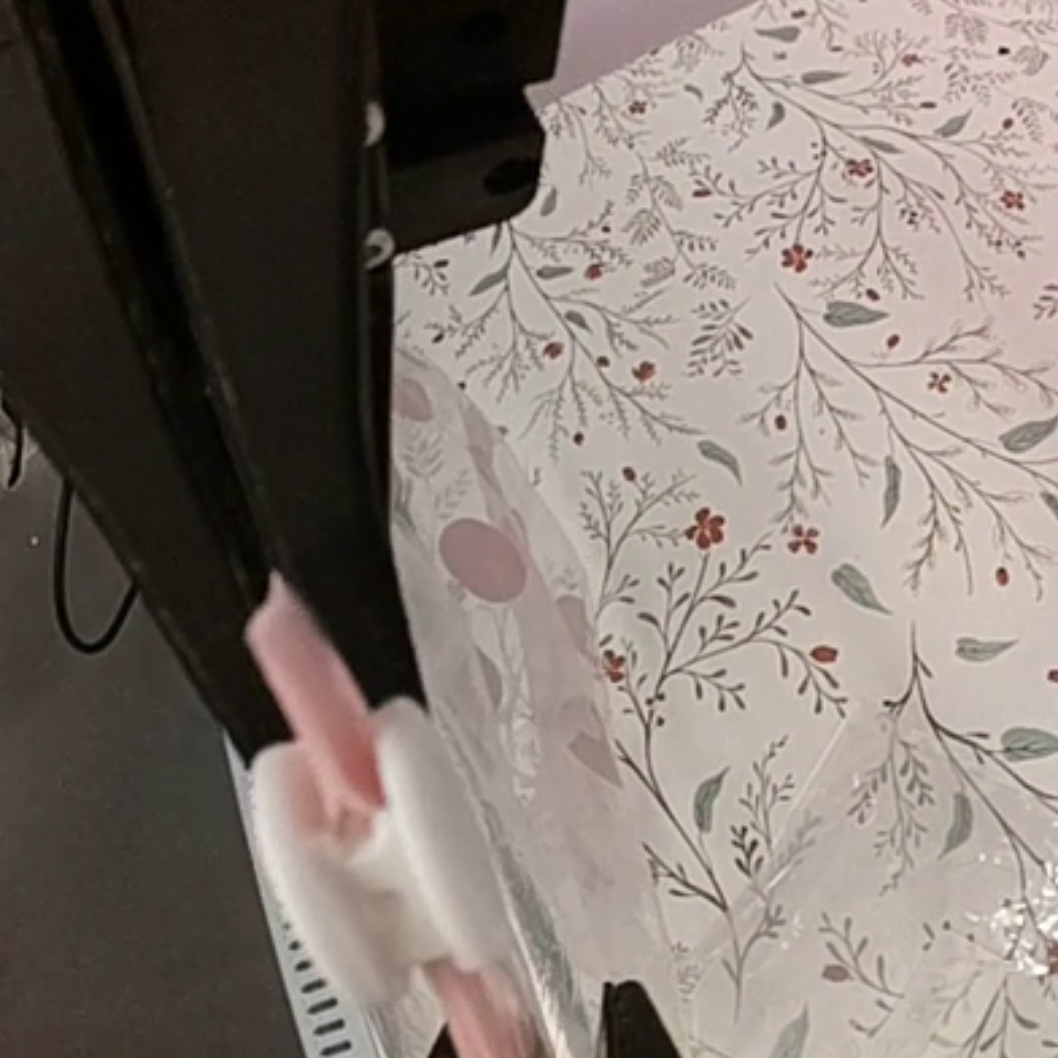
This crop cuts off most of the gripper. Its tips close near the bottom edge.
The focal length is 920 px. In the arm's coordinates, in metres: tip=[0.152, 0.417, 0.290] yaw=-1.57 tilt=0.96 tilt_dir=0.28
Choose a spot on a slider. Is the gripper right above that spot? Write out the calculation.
Slider: pixel (379, 846)
Where the gripper would land: (815, 972)
Offset right in the picture ≈ 0.002 m
Offset up in the picture ≈ 0.014 m
Picture right, in the arm's axes = (cos(yaw), sin(yaw)) = (cos(-1.57), sin(-1.57)) = (0.001, -1.000)
Picture up, in the arm's axes = (-sin(yaw), cos(yaw)) = (1.000, 0.001)
Move = offset right * picture right + offset up * picture up = 0.002 * (0.001, -1.000) + 0.014 * (1.000, 0.001) = (0.014, -0.002) m
Goal = tip + move = (0.152, 0.417) + (0.014, -0.002) = (0.166, 0.415) m
Distance to move = sqrt(0.014^2 + (-0.002)^2) = 0.014 m
Lined up (within 0.02 m)? 0.014 < 0.02, so yes
